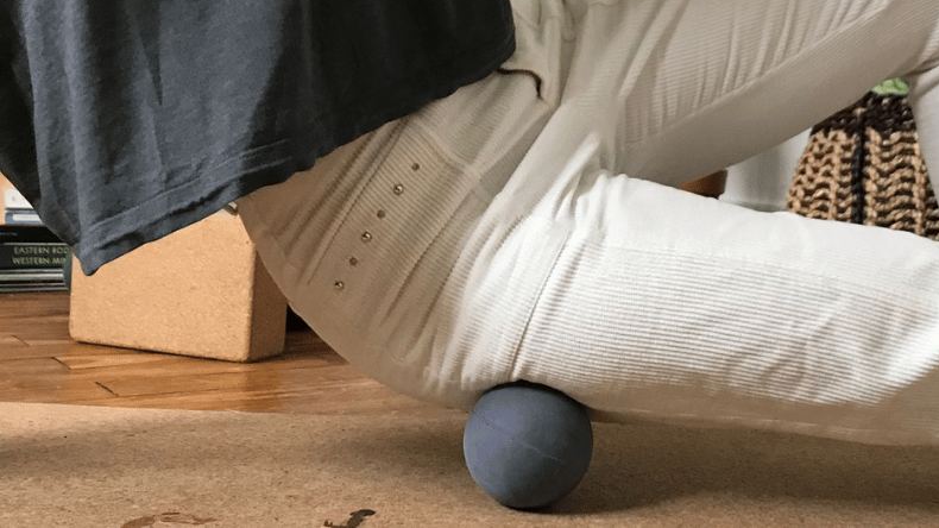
I'd like the distance from the camera to the blue massage ball near (527, 445).
114.1 cm
In this image, which is closer: pixel (867, 64) or the cork yoga block?
Pixel (867, 64)
camera to pixel (359, 46) distance pls
110.9 cm
